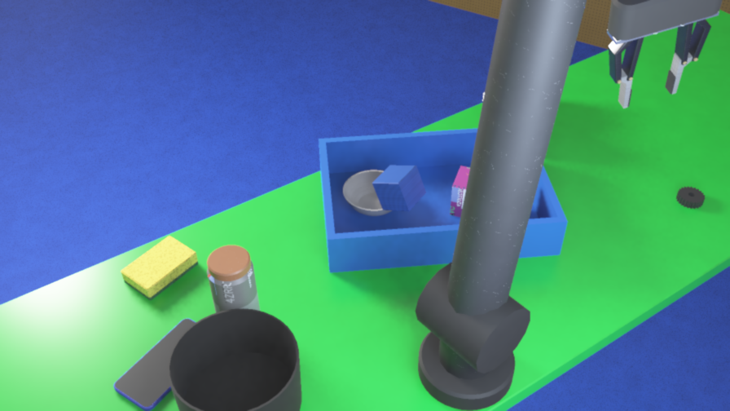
The sponge at pixel (160,267) appears at a camera distance of 3.9 feet.
The depth of the jar at pixel (232,279) is 3.4 feet.
The z-distance from the camera to the block at pixel (399,187) is 4.0 feet.
The distance of the sponge at pixel (160,267) from the jar at pixel (232,279) is about 0.7 feet.
